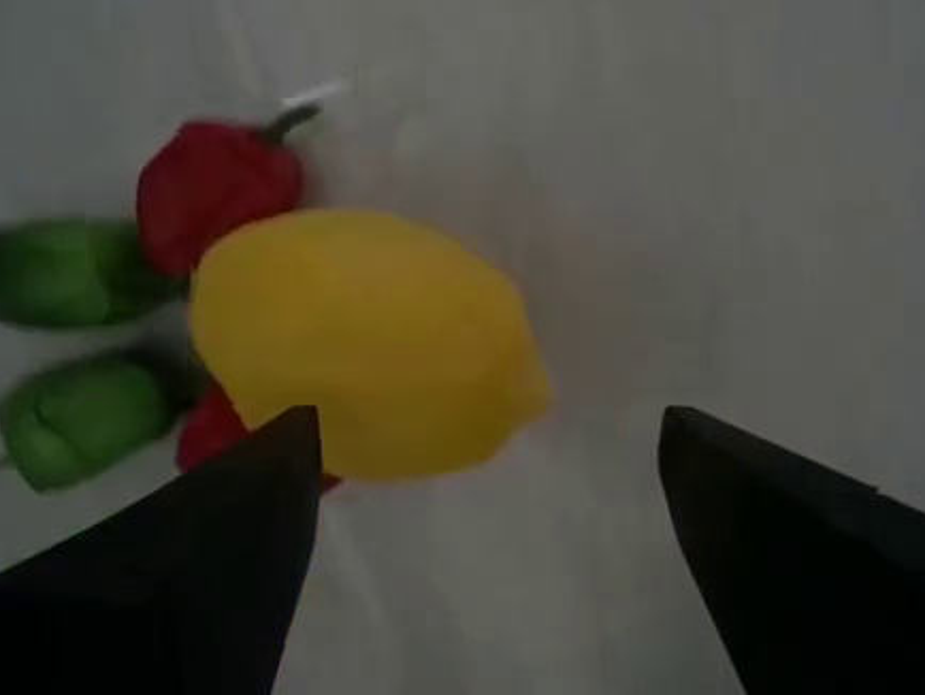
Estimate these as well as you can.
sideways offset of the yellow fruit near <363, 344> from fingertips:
0.9 in left
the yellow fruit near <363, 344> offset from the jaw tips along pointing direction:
0.6 in
